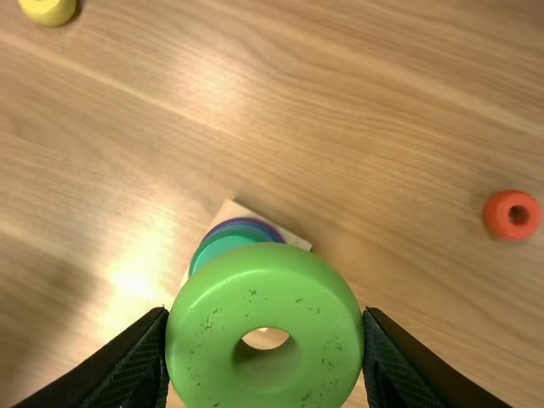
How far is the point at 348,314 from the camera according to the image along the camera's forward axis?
0.081 m

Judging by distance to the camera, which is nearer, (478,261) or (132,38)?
(478,261)

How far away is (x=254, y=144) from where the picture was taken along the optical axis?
30.3 centimetres

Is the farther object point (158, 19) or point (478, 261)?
point (158, 19)

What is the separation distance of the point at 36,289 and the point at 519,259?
0.437 m

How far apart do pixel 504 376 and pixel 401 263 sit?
132 millimetres

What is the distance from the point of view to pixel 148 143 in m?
0.306

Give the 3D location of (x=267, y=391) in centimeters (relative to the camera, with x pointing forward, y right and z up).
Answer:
(8.4, 0.0, -4.8)

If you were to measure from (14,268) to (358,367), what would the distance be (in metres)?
0.336

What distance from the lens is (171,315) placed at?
0.086 metres

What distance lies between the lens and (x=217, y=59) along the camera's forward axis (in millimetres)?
308

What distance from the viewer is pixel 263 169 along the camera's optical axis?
0.988 feet

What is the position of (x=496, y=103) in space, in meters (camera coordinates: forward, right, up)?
(0.299, 0.211, 0.094)

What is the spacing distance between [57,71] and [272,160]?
8.79 inches

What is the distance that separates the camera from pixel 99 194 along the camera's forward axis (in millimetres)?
304

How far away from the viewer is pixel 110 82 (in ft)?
1.017
